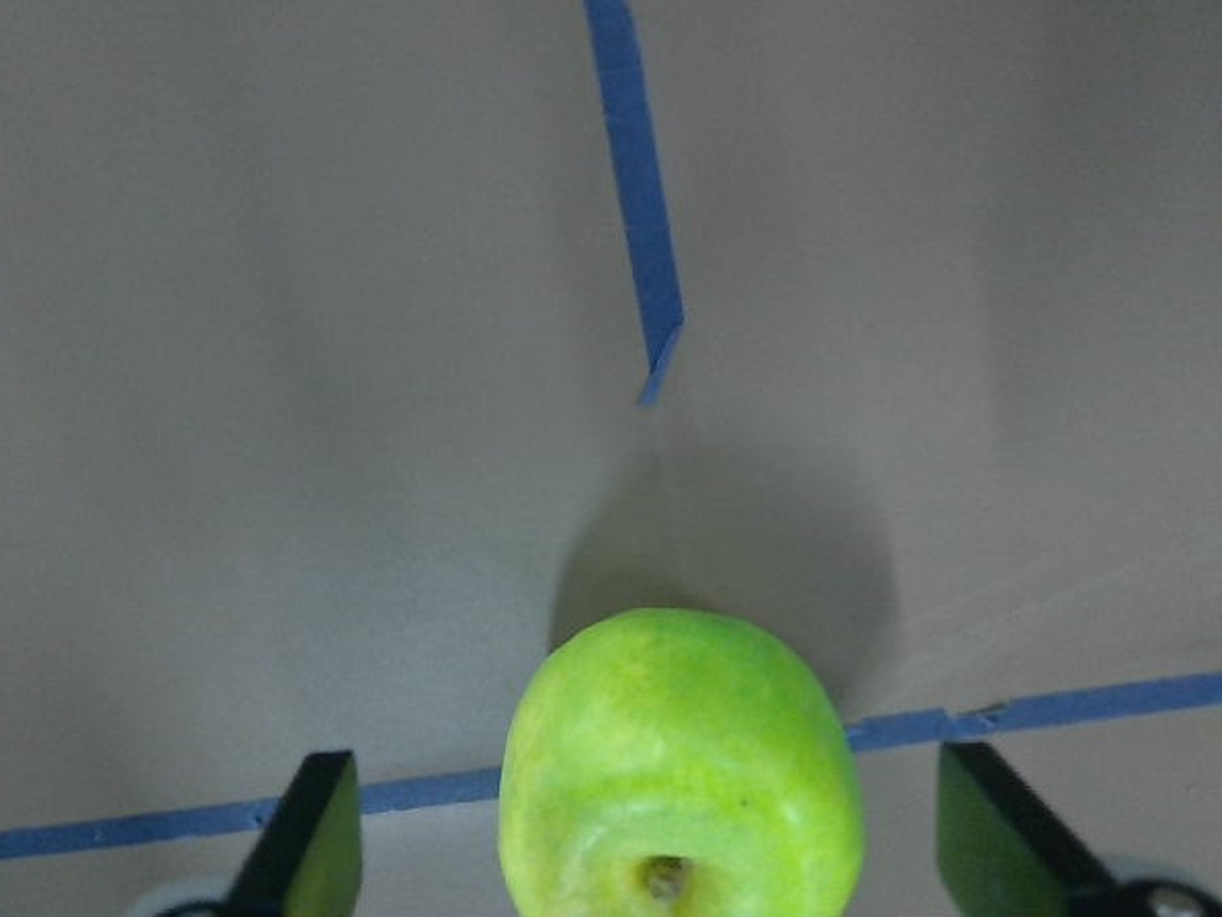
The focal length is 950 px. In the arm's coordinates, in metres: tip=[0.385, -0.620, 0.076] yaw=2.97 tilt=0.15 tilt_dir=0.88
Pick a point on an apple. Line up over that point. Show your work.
Apple: pixel (678, 782)
Going straight down, the gripper lands at: (641, 677)
Offset right in the picture ~ 0.007 m
Offset up in the picture ~ -0.014 m
Picture right, in the arm's axes = (cos(yaw), sin(yaw)) = (cos(2.97), sin(2.97)) = (-0.985, 0.171)
Picture up, in the arm's axes = (-sin(yaw), cos(yaw)) = (-0.171, -0.985)
Move = offset right * picture right + offset up * picture up = 0.007 * (-0.985, 0.171) + (-0.014) * (-0.171, -0.985) = (-0.005, 0.015) m
New position = tip + move = (0.385, -0.620) + (-0.005, 0.015) = (0.380, -0.605) m
Distance to move = sqrt((-0.005)**2 + 0.015**2) = 0.016 m
Lined up already (within 0.02 m)? 0.016 < 0.02, so yes
